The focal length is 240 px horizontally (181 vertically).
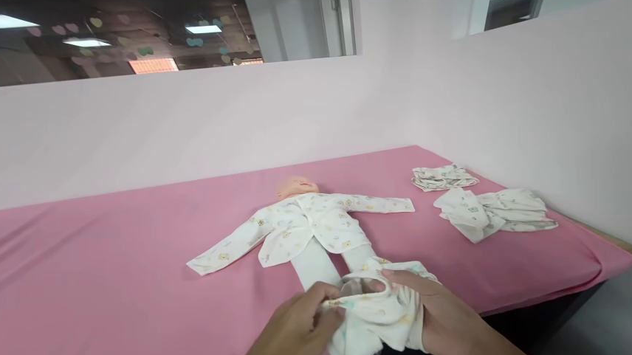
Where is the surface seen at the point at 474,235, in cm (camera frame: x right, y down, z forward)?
(32.7, 15.9, 46.2)

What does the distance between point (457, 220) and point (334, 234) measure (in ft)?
0.943

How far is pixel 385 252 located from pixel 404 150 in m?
0.652

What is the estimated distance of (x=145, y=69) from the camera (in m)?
8.240

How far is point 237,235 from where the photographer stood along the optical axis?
1.747ft

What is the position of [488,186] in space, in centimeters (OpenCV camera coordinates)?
(48.8, 3.4, 62.7)

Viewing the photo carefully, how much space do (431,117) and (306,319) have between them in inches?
39.02

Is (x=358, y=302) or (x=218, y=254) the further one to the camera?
(x=218, y=254)

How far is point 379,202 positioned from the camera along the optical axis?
0.571 m

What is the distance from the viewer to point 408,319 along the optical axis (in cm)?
24.8

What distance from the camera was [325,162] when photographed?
2.968 ft

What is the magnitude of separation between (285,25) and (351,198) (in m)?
2.047

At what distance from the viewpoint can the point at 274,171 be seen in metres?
0.886

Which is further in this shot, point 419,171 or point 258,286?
point 419,171

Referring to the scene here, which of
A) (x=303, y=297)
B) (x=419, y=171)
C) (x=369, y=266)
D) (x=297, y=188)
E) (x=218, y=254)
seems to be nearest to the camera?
(x=303, y=297)

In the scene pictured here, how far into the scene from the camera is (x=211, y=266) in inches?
19.39

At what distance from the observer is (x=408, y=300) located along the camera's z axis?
26.0cm

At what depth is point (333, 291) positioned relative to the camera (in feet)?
0.920

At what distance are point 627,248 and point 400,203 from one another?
1.359 ft

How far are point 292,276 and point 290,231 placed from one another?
0.335 ft

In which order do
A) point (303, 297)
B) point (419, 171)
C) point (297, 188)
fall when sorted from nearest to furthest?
1. point (303, 297)
2. point (297, 188)
3. point (419, 171)

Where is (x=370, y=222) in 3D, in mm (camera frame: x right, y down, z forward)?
(130, 139, 546)
